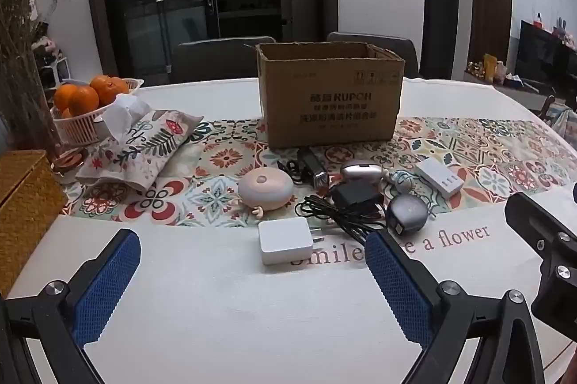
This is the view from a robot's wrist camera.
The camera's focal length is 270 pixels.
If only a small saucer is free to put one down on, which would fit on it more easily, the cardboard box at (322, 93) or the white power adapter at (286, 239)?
The white power adapter
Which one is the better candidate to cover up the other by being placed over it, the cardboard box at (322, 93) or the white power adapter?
The cardboard box
